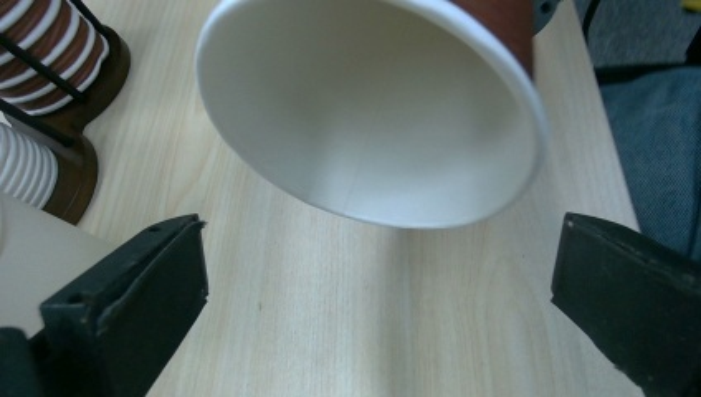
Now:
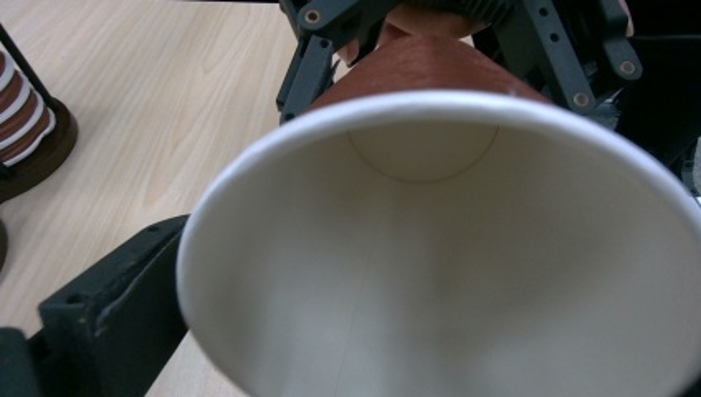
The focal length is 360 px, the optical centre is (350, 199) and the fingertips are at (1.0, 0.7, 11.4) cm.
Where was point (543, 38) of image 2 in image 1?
out of view
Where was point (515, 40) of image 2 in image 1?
out of view
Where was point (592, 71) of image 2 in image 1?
out of view
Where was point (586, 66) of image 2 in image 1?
out of view
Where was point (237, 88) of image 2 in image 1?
out of view
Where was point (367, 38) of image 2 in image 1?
out of view
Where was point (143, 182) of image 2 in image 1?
[191, 91]
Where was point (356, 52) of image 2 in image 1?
out of view
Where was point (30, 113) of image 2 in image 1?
[85, 38]
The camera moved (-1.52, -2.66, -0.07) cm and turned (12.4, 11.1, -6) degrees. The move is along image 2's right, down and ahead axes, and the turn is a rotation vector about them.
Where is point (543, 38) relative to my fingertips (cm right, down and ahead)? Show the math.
Same point in image 1: out of view, so can't triangulate
Depth by eye ≈ 12.0 cm
Right of the camera = (x - centre x) · depth / focal length = (543 - 350) · 12.0 / 360 = 6.4 cm
Down from the camera = (y - centre y) · depth / focal length = (38 - 199) · 12.0 / 360 = -5.4 cm
From the fingertips = (right, down, depth) - fingertips = (6.4, -5.4, 12.0) - (1.0, 0.7, 11.4) = (5.4, -6.1, 0.6) cm
Is that point where the fingertips would close? no
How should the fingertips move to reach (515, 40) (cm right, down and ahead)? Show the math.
Same point in image 1: out of view, so can't triangulate
Depth by eye ≈ 13.5 cm
Right of the camera = (x - centre x) · depth / focal length = (515 - 350) · 13.5 / 360 = 6.2 cm
Down from the camera = (y - centre y) · depth / focal length = (40 - 199) · 13.5 / 360 = -6.0 cm
From the fingertips = (right, down, depth) - fingertips = (6.2, -6.0, 13.5) - (1.0, 0.7, 11.4) = (5.2, -6.7, 2.1) cm
Is that point where the fingertips would close? no
